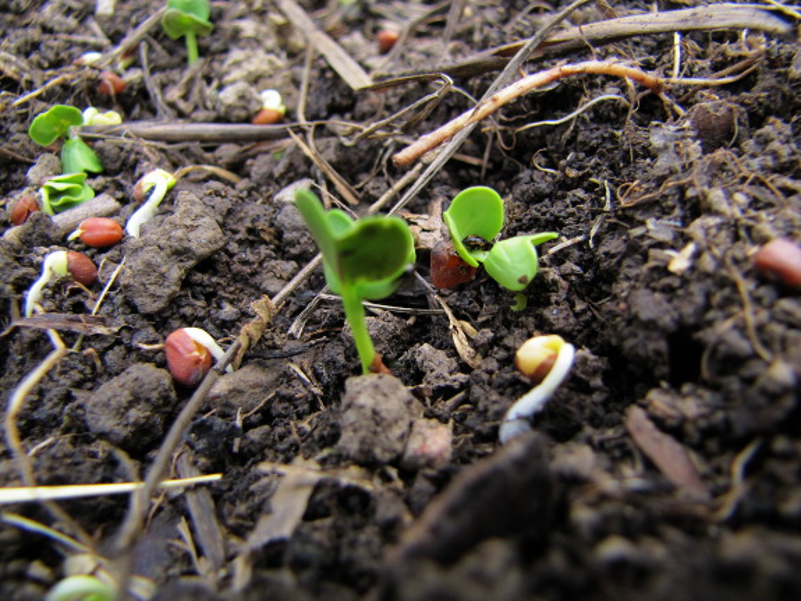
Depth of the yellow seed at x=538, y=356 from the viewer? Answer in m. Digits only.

0.041

